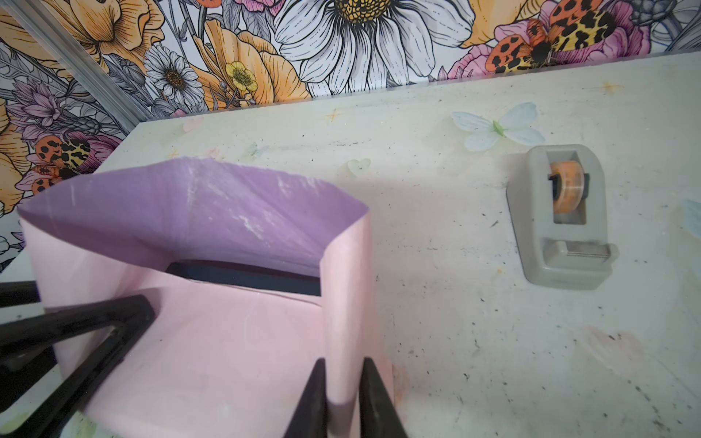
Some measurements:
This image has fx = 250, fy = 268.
How long do you think the grey tape dispenser is? A rough figure will do.
12 centimeters

From the camera's point of view, which is nearer: the grey tape dispenser or the gift box?
the gift box

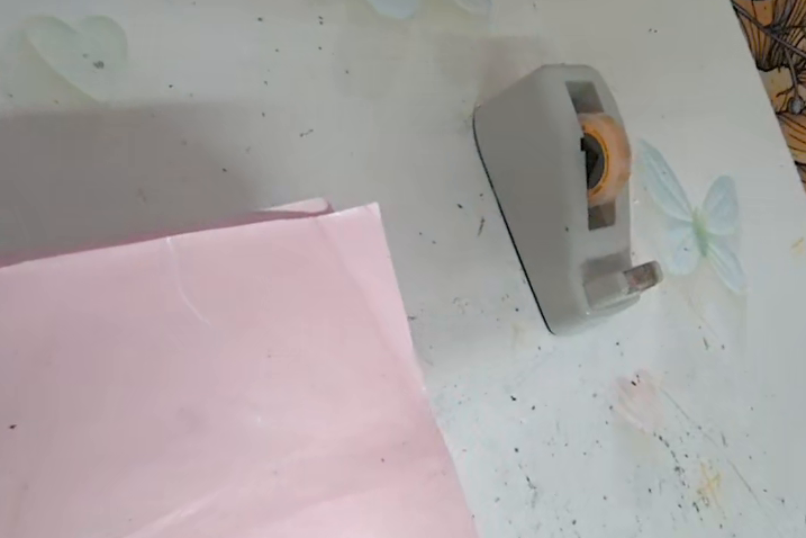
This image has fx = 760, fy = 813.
From the camera's point of view, which is nearer: the small grey tape dispenser or the paper?
the paper

